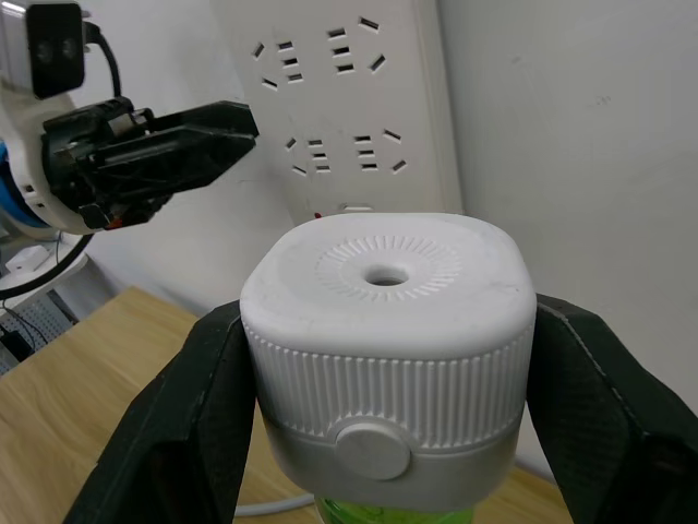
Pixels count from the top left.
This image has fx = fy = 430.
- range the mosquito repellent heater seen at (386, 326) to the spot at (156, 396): 3.7 cm
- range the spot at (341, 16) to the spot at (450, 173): 7.0 cm
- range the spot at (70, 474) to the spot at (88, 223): 30.2 cm
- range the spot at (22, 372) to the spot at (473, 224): 64.5 cm
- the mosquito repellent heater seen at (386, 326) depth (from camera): 6.9 cm
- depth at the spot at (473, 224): 10.5 cm
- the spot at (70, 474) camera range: 38.5 cm
